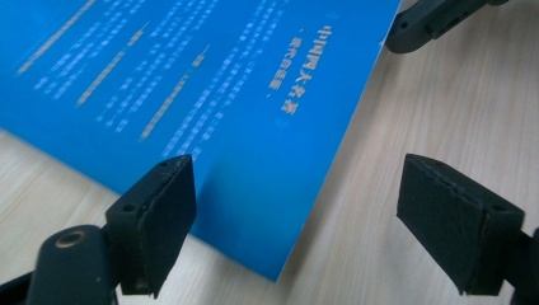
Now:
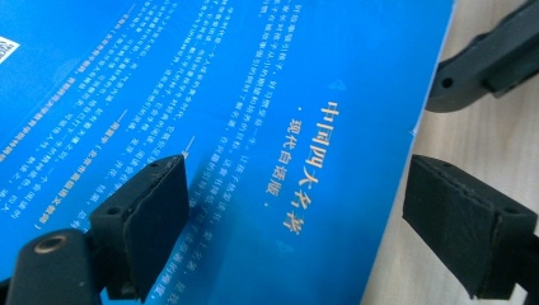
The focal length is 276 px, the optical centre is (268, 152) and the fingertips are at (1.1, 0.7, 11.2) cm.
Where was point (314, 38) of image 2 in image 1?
out of view
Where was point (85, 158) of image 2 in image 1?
[114, 57]
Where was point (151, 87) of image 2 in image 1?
[171, 4]
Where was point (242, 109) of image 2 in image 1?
[252, 29]
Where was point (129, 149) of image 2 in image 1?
[152, 51]
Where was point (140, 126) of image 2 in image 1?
[161, 34]
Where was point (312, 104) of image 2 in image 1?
[311, 27]
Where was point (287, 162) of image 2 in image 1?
[288, 66]
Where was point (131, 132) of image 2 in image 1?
[153, 39]
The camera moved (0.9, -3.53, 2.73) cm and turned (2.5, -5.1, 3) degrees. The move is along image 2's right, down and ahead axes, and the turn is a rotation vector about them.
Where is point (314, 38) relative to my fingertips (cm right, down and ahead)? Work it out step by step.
Same point in image 1: out of view, so can't triangulate
Estimated depth ≈ 9.9 cm
Right of the camera = (x - centre x) * depth / focal length = (314 - 268) * 9.9 / 276 = 1.7 cm
Down from the camera = (y - centre y) * depth / focal length = (38 - 152) * 9.9 / 276 = -4.1 cm
From the fingertips = (right, down, depth) - fingertips = (1.7, -4.1, 9.9) - (1.1, 0.7, 11.2) = (0.6, -4.8, -1.3) cm
Between the fingers? no
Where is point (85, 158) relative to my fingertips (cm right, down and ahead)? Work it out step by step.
Same point in image 1: (114, 57)
Lens distortion: small
Corrected for the turn = (114, 57) rotated by (-2.5, 5.1, -3) degrees = (142, 81)
Parallax in y = 81 - 158 = -77 px
Pixels from centre = 81 - 152 = -71 px
Depth = (focal length * move down - pixels from centre * move ahead) / parallax = (276 * (-3.53) - (-71) * 2.73) / (-77) = (-974.28 - (-193.83)) / (-77) = -780.45 / (-77) = 10.1 cm
Right of the camera = (x - centre x) * depth / focal length = (85 - 268) * 10.1 / 276 = -6.7 cm
Down from the camera = (y - centre y) * depth / focal length = (158 - 152) * 10.1 / 276 = 0.2 cm
From the fingertips = (right, down, depth) - fingertips = (-6.7, 0.2, 10.1) - (1.1, 0.7, 11.2) = (-7.8, -0.5, -1.1) cm
Between the fingers? no
